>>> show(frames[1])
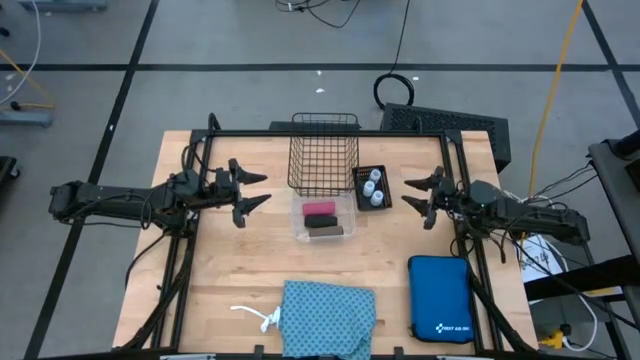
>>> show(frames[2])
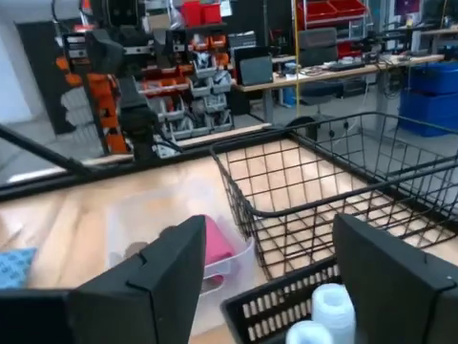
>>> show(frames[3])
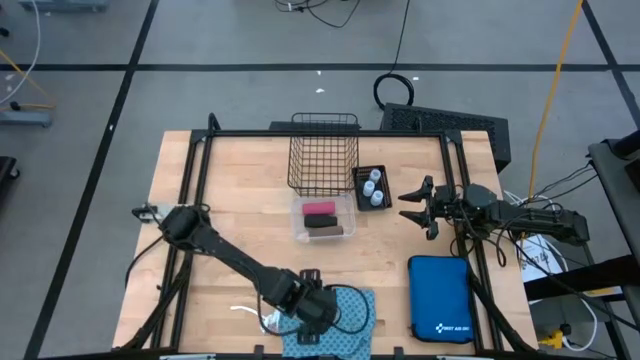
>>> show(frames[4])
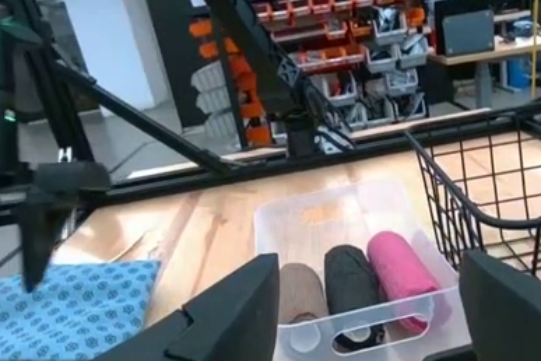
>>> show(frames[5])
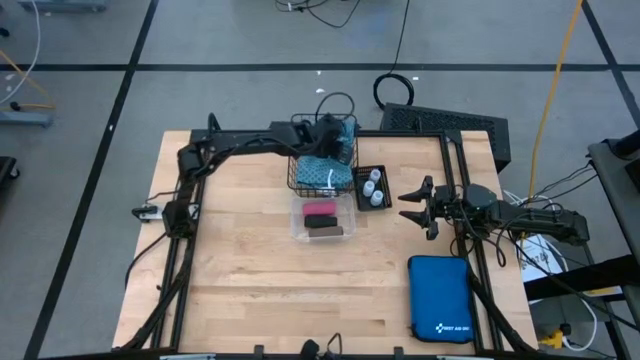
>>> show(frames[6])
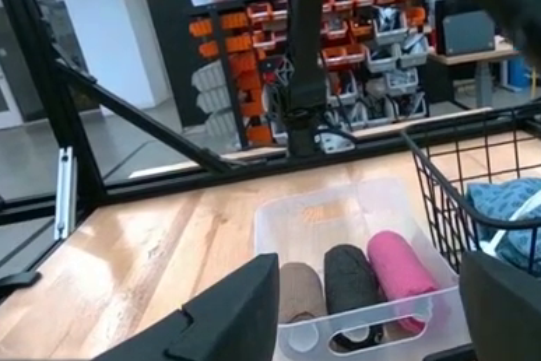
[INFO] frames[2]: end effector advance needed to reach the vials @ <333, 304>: 10.3 cm
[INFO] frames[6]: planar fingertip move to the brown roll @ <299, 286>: 3.0 cm to the left, 13.6 cm down
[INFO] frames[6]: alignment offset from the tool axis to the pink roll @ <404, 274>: 5.1 cm to the right, 12.6 cm down
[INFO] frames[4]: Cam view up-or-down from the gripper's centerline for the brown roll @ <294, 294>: down
